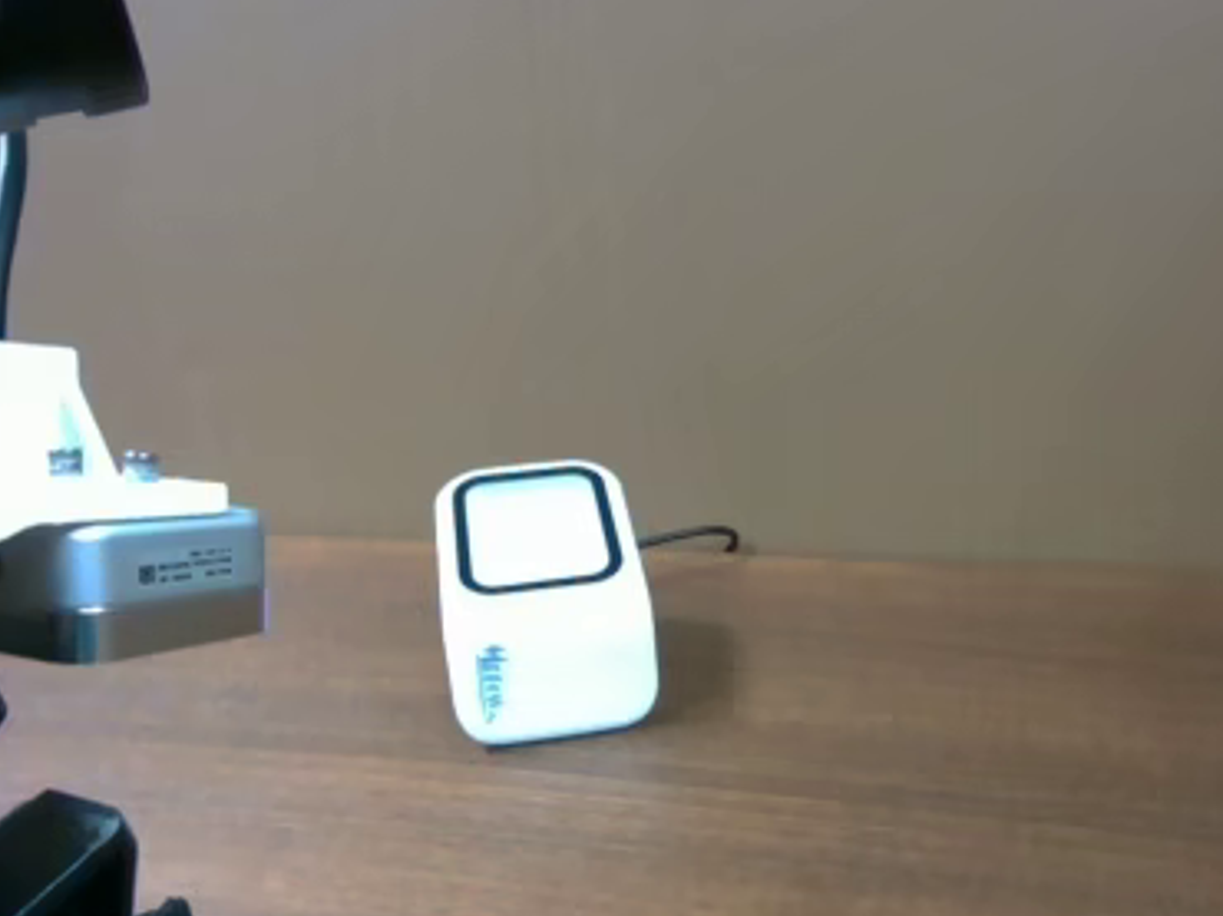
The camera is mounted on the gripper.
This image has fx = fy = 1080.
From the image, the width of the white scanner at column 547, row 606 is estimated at 3.6 inches.
